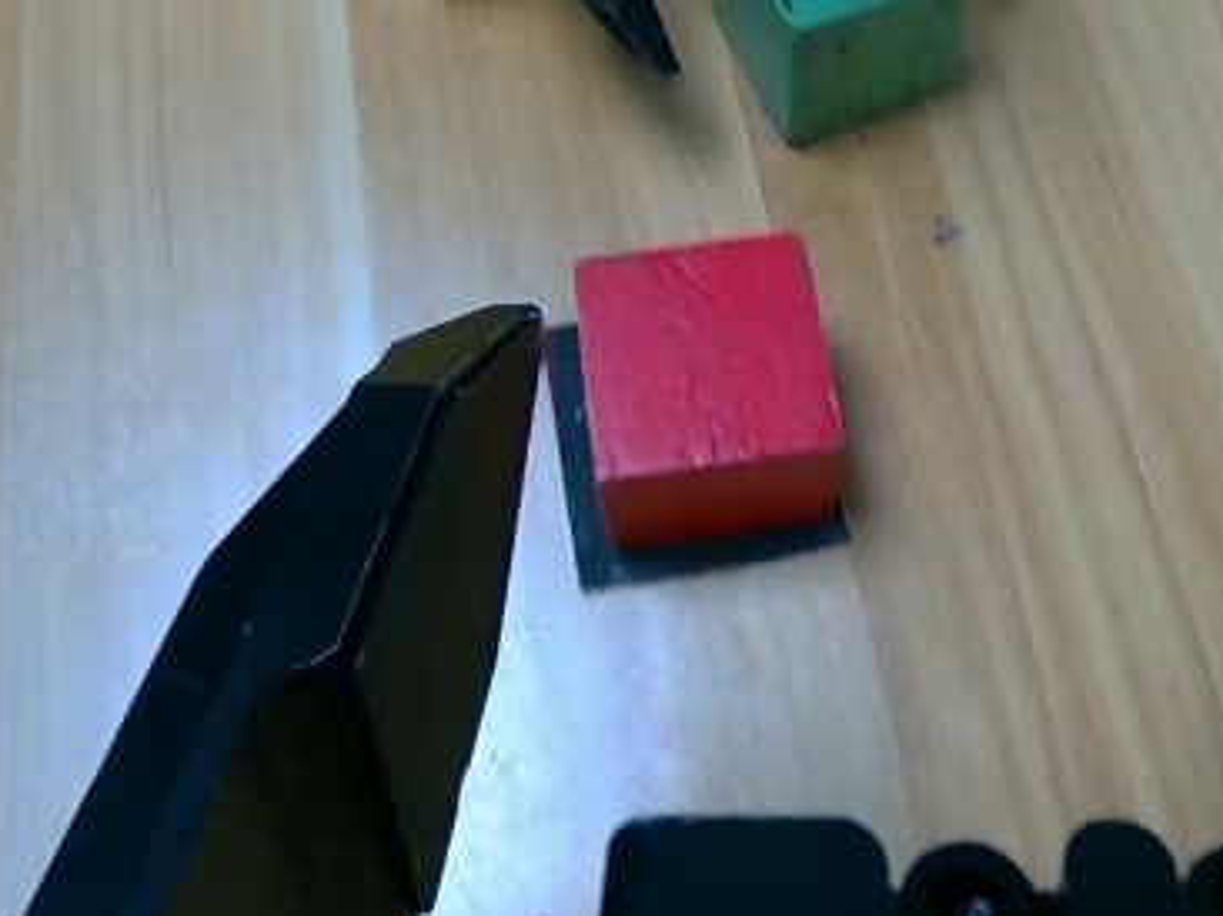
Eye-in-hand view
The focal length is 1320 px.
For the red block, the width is 40 mm.
